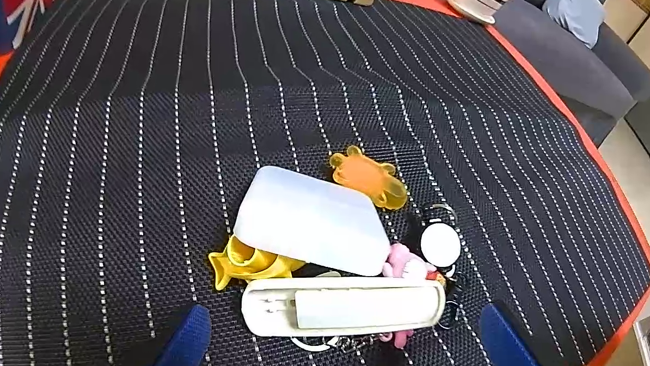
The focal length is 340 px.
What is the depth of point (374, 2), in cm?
33.5
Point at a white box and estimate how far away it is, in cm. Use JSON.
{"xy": [342, 307], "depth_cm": 11.7}
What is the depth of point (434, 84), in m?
0.26
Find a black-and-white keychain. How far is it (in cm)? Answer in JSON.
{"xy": [439, 243], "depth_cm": 16.0}
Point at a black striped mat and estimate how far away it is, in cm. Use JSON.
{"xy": [124, 172], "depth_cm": 13.5}
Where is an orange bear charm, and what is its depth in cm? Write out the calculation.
Pixel: (368, 175)
Endpoints: (331, 153), (407, 199)
Apparent size = sqrt((407 - 331)**2 + (199 - 153)**2) = 89 px
True size ~ 4.5 cm
Depth = focal length * true size / apparent size = 340 * 4.5 / 89 = 17.2 cm
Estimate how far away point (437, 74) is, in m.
0.28
